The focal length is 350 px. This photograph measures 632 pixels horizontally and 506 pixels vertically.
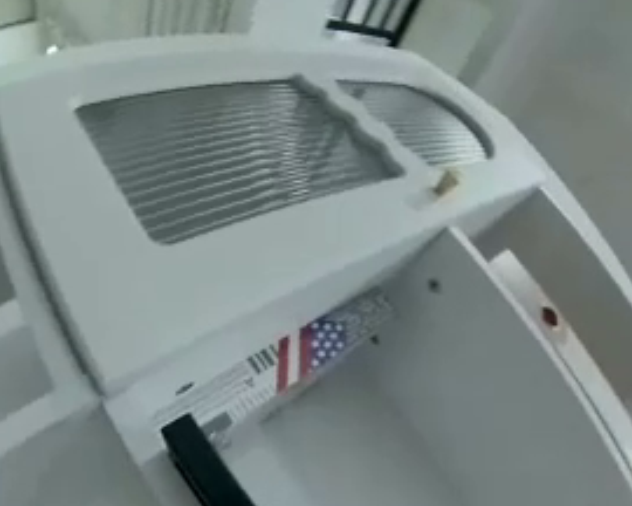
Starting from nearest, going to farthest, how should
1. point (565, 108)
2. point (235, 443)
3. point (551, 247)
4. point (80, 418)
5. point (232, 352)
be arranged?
point (80, 418)
point (232, 352)
point (235, 443)
point (551, 247)
point (565, 108)

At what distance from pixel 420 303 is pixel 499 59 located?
383.6 cm

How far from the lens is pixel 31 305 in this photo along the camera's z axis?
15.9 cm

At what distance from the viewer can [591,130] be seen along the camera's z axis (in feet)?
9.36

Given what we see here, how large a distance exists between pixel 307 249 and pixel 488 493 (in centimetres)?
41.1

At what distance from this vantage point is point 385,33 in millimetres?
2498

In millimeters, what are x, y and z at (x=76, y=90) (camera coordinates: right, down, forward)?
(-201, -152, 275)

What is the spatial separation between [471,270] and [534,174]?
12.49 inches

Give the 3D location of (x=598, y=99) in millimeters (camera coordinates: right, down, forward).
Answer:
(2449, -1509, 2736)

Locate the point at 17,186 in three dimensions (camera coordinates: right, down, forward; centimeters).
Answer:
(-18.7, -5.4, 19.2)

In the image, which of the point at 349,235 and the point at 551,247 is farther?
the point at 551,247

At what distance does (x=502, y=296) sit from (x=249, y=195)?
0.792ft

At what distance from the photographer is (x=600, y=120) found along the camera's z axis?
2.77 metres

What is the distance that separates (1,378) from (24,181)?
324 millimetres

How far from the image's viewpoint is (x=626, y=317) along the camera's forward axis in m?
0.46

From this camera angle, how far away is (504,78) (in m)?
3.27

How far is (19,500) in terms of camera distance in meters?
0.14

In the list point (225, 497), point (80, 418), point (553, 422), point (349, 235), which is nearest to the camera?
point (225, 497)

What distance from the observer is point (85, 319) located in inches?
6.01

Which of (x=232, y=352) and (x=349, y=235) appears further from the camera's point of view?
(x=349, y=235)

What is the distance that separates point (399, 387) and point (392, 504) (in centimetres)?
15.8

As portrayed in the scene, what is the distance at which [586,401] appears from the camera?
270 millimetres

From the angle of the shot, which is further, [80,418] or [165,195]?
[165,195]
